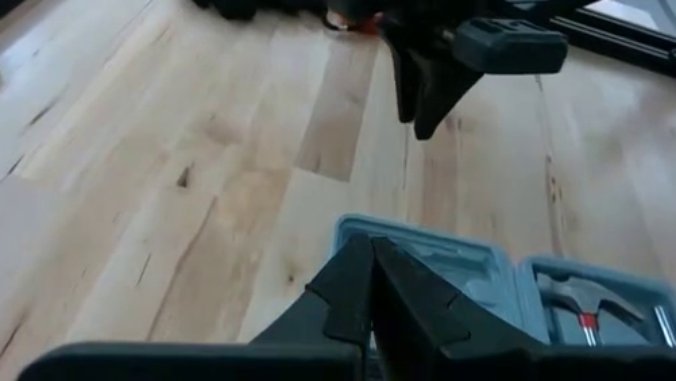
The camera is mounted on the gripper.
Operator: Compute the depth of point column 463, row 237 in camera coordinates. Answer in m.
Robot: About 0.330 meters.
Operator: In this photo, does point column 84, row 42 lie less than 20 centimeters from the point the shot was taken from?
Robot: no
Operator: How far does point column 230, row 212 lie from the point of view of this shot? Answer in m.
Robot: I'd say 0.294 meters.
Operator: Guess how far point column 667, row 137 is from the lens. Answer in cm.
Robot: Its depth is about 48.1 centimeters.
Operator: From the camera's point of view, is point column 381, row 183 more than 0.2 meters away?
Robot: yes
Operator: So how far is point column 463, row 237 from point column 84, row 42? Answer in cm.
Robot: 34.7 centimeters or so.
